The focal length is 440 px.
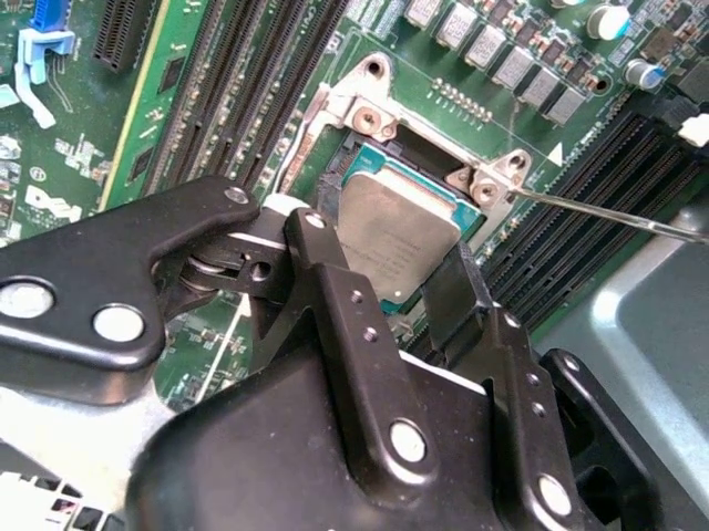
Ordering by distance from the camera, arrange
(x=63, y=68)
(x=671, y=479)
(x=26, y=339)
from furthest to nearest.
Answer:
(x=63, y=68) → (x=671, y=479) → (x=26, y=339)

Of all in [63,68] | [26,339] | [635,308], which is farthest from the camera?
[635,308]

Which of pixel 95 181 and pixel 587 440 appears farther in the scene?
pixel 95 181

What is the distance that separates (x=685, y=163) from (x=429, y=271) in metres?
0.091

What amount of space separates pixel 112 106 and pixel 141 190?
27 millimetres

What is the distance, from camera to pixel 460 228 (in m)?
0.149

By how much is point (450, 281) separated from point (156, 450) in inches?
4.07

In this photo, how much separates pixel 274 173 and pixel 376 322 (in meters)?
0.083

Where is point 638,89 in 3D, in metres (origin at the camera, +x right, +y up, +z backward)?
(0.086, 0.053, -0.131)

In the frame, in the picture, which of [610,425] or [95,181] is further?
[95,181]

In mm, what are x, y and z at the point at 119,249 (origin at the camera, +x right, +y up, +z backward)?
(-39, 2, -72)

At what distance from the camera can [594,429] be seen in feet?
0.337

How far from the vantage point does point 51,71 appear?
13.1 centimetres

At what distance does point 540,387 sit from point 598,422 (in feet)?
0.071

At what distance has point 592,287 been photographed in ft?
0.565

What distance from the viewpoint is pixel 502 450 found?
0.252 feet

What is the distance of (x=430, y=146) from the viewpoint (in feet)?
0.462

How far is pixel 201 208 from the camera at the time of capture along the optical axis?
9.3 cm

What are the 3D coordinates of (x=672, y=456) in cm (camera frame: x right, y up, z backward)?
(9.2, -5.6, -12.5)

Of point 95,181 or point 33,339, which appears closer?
point 33,339

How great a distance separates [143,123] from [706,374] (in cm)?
17.8

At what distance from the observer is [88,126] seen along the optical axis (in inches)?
5.51

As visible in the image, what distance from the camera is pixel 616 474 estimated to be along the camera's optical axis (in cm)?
9.6
